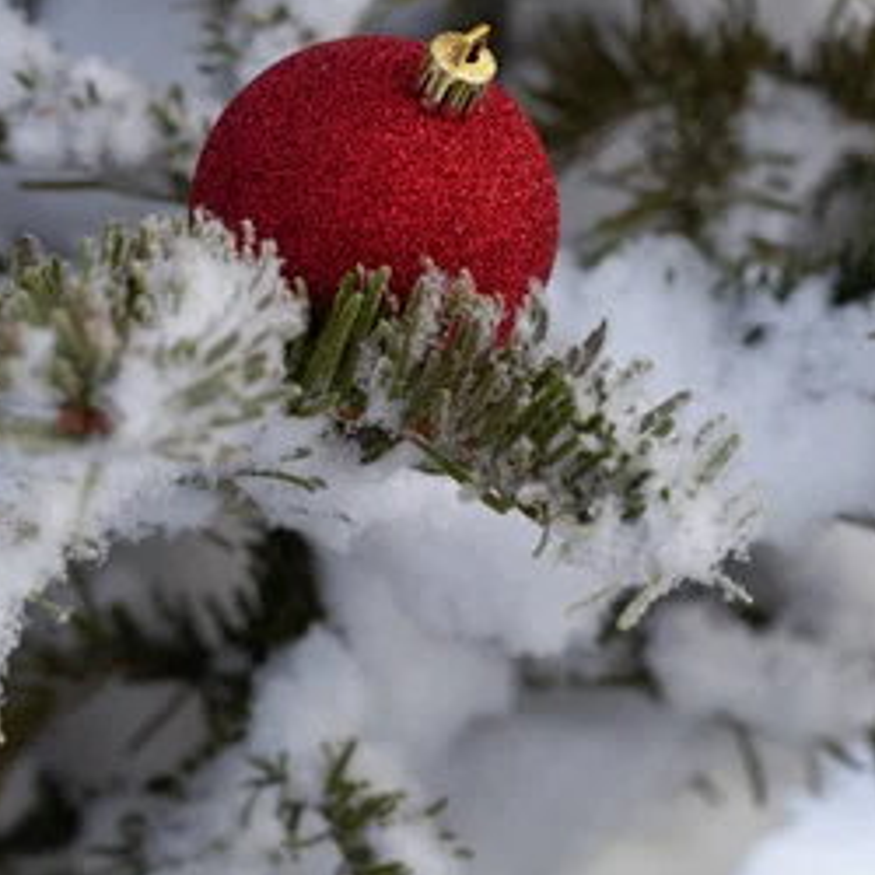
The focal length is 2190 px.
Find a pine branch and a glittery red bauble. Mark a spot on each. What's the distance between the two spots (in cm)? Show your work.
Pine branch: at (530, 428), depth ≈ 34.8 cm
Glittery red bauble: at (383, 173), depth ≈ 36.5 cm
Difference across the image ≈ 4.8 cm
Depth difference = 36.5 − 34.8 = 1.7 cm
Straight-line distance = √(difference across the image² + depth difference²) = √(4.8² + 1.7²) = 5.1 cm
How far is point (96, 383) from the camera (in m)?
0.303
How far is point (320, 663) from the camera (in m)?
0.499
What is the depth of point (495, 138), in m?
0.375
